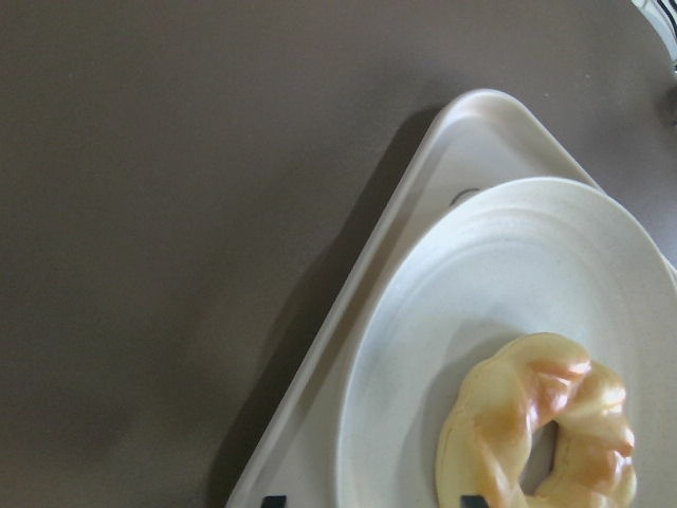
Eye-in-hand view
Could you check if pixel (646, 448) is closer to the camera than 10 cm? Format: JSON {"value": false}
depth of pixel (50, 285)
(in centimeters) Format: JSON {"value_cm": 13.8}
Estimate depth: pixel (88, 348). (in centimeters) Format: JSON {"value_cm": 14.2}
